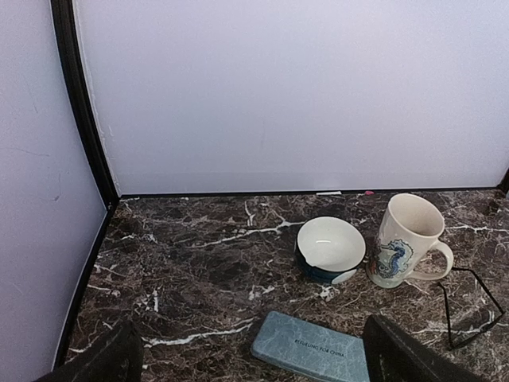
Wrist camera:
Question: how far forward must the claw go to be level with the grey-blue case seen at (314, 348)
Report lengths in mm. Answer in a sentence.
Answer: Moving straight along its axis, the tool tip reaches the level of the grey-blue case seen at (314, 348) after 132 millimeters.

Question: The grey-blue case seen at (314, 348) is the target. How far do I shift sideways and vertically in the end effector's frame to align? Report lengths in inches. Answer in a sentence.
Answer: The sideways and vertical offset from the gripper's axis to the grey-blue case seen at (314, 348) is 3.2 inches right and 8.4 inches down.

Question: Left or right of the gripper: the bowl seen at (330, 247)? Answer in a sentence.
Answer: In this image, the bowl seen at (330, 247) sits on the gripper's right.

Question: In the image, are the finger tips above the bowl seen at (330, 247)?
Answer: No.

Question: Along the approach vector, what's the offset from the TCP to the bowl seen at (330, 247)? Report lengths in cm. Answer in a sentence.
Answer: The approach-axis offset between the TCP and the bowl seen at (330, 247) is 28.6 centimeters.

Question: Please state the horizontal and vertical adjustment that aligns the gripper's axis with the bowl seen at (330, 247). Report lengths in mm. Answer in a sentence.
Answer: To line the gripper up with the bowl seen at (330, 247) in its own frame, it should move 129 millimeters right and 166 millimeters down.

